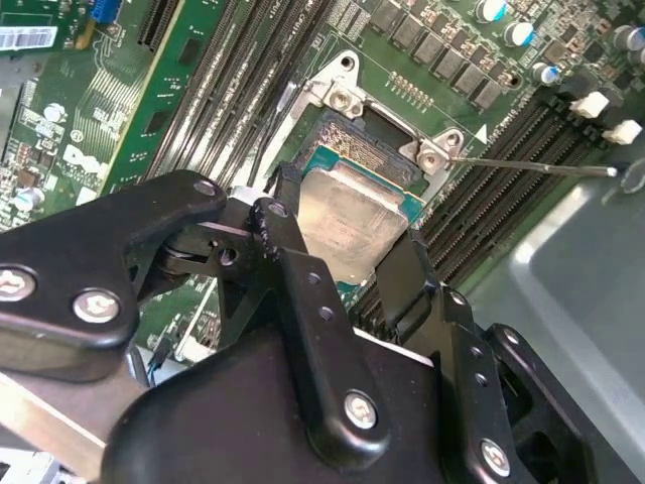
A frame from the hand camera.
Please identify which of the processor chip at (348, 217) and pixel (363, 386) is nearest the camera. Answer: That's pixel (363, 386).
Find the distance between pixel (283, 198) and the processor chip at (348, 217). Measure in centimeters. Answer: The distance is about 2.9cm.
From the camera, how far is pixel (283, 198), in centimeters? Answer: 12.2cm.
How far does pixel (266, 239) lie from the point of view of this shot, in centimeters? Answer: It's 9.7cm away.
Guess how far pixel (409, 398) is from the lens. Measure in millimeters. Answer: Estimated at 79mm.
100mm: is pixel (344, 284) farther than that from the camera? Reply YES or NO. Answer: YES
